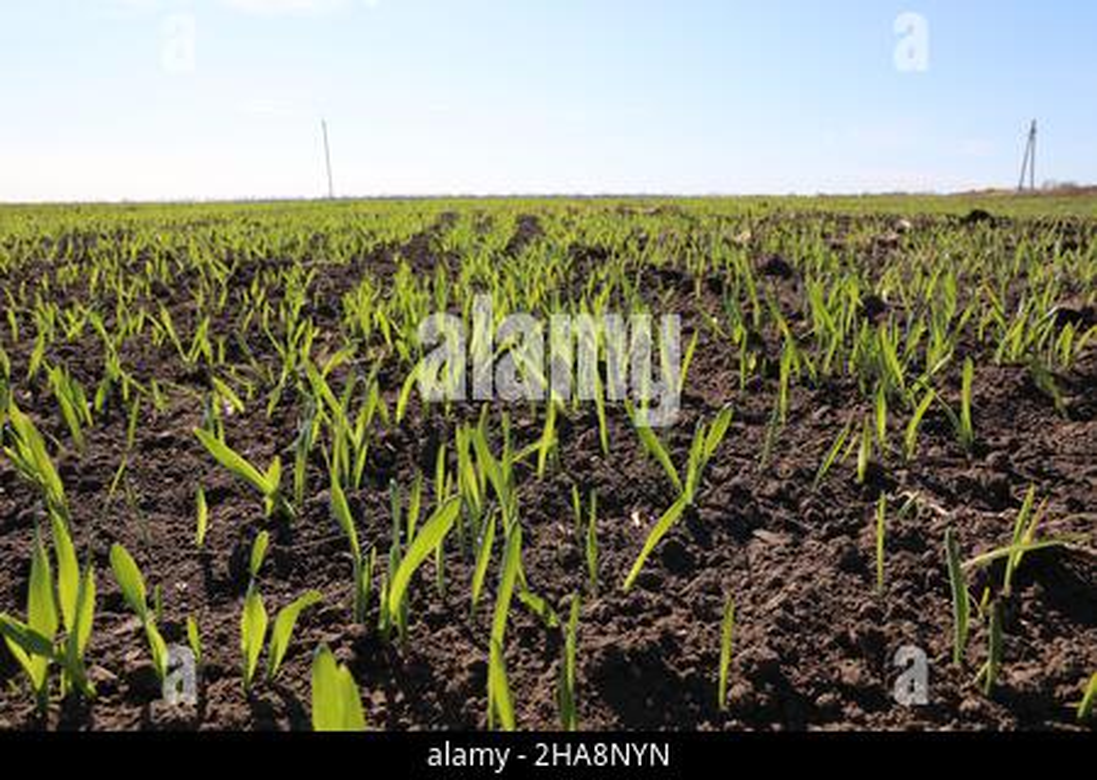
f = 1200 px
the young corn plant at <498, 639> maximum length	88 millimeters
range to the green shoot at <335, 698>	486 millimeters
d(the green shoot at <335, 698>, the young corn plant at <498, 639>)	80 millimeters
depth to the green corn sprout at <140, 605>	600 millimeters
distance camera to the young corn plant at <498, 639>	533 millimeters
